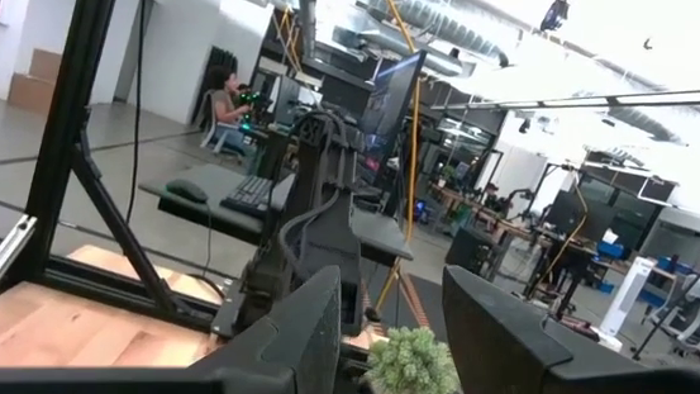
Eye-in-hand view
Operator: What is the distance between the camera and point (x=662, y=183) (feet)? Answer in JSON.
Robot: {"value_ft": 15.8}
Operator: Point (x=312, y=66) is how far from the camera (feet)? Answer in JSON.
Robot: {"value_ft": 17.6}
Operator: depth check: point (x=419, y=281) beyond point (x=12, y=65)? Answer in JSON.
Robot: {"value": false}
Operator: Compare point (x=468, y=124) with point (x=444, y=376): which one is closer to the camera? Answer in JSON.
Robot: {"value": "point (x=444, y=376)"}
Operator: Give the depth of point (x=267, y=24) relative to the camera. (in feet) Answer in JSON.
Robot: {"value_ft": 18.3}
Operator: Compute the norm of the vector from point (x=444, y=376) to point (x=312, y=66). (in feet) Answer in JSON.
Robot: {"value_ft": 16.9}
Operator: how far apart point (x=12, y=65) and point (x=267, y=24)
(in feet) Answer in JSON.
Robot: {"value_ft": 9.5}
